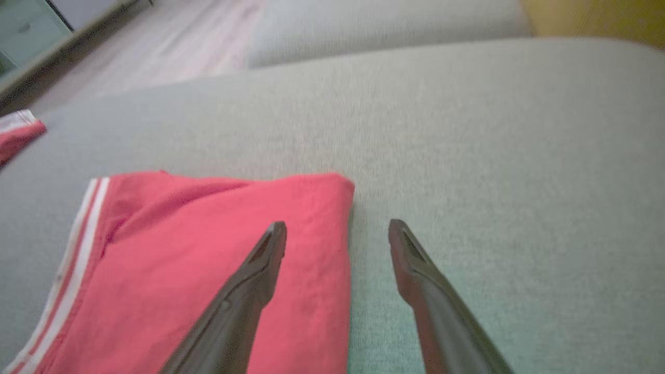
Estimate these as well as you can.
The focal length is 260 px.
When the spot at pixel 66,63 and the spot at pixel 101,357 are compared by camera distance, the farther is the spot at pixel 66,63.
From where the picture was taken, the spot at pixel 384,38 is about 452 mm away.
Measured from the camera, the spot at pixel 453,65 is 288 mm away.
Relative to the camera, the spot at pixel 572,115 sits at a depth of 217 mm.
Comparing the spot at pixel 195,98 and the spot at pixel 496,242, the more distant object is the spot at pixel 195,98.
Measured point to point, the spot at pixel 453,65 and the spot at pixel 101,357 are 400 mm apart.
